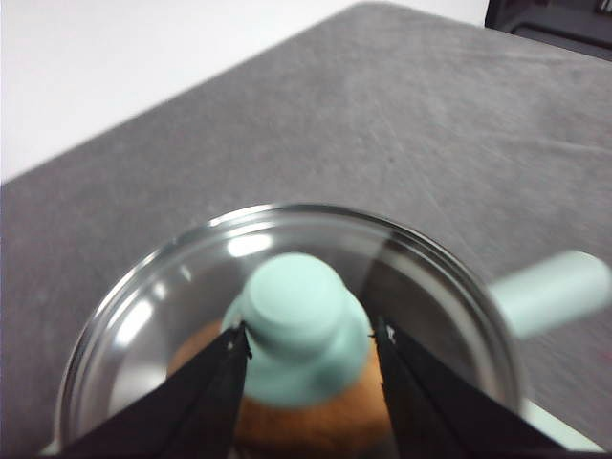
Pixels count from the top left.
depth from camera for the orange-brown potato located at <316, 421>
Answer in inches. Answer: 5.4 in
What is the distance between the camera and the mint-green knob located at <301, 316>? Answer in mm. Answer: 122 mm
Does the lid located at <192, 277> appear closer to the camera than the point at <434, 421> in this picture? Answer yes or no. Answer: no
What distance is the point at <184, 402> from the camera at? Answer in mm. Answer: 82 mm
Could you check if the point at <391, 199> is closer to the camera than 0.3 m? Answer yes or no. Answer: no
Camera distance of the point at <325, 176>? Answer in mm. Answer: 444 mm
